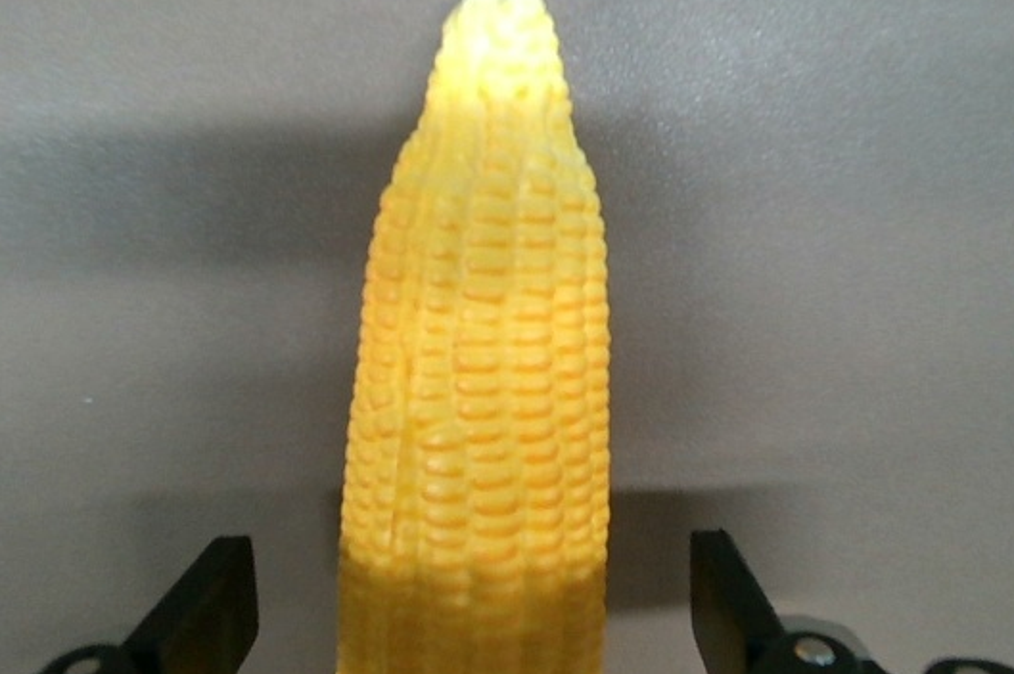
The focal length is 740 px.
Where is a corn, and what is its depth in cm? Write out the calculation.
Location: (474, 510)
Edges: (361, 344), (608, 352)
Apparent size = sqrt((608 - 361)**2 + (352 - 344)**2) = 247 px
Actual size ~ 4.2 cm
Depth = focal length * actual size / apparent size = 740 * 4.2 / 247 = 12.6 cm
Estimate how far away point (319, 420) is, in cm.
15.6
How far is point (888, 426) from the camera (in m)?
0.154
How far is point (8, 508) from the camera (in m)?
0.161
